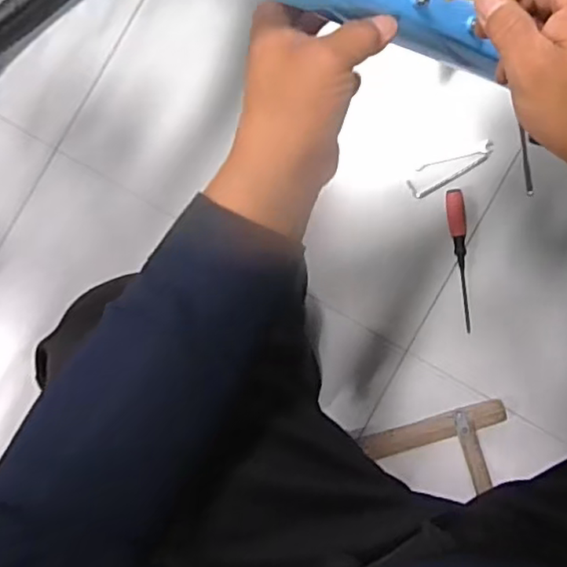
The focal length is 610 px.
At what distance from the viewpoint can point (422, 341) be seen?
0.869m

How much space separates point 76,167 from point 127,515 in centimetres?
74.2

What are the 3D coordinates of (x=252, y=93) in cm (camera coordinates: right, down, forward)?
(-1.6, -10.8, 34.7)

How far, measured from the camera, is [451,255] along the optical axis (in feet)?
2.776

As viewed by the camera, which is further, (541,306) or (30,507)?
(541,306)

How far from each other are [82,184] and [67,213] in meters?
0.050

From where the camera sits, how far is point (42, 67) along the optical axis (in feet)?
3.175

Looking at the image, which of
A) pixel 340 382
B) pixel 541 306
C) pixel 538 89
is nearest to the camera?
pixel 538 89

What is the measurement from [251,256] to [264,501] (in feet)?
0.668

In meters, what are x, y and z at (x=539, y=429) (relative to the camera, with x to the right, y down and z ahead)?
(0.365, 0.208, 0.842)

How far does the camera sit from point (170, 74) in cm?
95.8

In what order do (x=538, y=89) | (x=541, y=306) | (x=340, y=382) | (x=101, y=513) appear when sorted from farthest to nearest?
(x=340, y=382) → (x=541, y=306) → (x=101, y=513) → (x=538, y=89)

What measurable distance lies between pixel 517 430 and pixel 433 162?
0.401m

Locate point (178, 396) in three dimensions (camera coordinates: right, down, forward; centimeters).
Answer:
(-5.4, 6.1, 37.1)

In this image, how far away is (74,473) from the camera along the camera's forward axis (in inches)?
14.02

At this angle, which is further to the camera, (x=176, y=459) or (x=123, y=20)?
(x=123, y=20)

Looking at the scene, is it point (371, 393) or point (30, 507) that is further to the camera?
point (371, 393)

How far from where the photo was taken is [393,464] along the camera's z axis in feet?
3.057

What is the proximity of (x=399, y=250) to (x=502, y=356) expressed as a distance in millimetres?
211

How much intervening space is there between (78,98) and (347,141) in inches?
16.00

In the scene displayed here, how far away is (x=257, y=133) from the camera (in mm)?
338

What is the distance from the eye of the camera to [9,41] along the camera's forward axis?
96.5cm

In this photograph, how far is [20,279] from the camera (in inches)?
41.14
